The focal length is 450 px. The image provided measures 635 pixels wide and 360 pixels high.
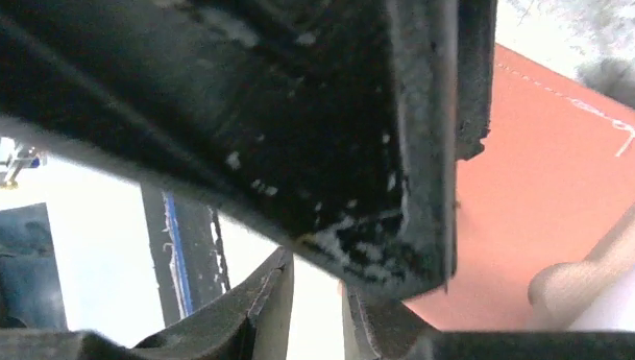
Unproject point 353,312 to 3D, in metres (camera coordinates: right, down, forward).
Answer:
(0.007, 0.027, 0.090)

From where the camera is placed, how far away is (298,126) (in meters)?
0.042

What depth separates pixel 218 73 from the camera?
4.1cm

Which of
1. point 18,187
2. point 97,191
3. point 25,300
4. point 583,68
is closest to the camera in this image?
point 583,68

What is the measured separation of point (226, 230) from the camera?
1.010 feet

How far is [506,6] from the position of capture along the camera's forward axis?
5.95 inches

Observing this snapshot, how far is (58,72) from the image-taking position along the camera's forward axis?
0.148 ft

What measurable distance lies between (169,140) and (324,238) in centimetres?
2.0

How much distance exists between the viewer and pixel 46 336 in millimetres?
34

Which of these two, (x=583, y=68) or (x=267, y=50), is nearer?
(x=267, y=50)

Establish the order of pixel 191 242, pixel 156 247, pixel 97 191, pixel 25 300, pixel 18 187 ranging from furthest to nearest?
pixel 18 187
pixel 25 300
pixel 97 191
pixel 156 247
pixel 191 242

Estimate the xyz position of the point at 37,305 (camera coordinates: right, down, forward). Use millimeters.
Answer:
(-551, 246, 889)

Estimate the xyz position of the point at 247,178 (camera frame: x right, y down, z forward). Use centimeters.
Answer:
(-0.8, 0.0, 5.0)

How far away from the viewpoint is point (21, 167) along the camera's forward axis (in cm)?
89.1

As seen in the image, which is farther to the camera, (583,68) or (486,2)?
(583,68)

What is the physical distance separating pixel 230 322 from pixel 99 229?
50.6 cm

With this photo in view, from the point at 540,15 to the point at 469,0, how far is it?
9.6 cm

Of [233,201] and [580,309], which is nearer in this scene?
[233,201]

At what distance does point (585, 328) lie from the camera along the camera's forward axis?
13.6cm

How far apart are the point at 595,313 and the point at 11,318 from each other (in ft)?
3.321

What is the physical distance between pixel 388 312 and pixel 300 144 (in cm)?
5.6

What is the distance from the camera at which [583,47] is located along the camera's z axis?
134 mm

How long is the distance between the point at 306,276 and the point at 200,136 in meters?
0.208
